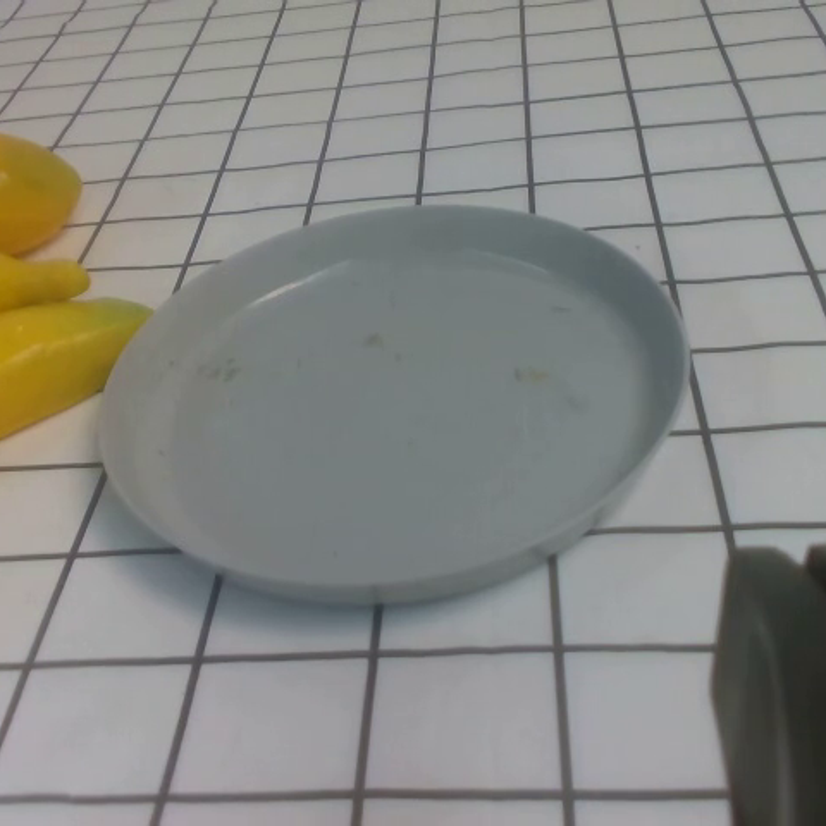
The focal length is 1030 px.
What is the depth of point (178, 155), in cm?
48.9
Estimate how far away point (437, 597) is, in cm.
28.2
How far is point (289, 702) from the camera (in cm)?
26.4
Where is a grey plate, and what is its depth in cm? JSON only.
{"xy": [393, 388], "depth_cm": 34.6}
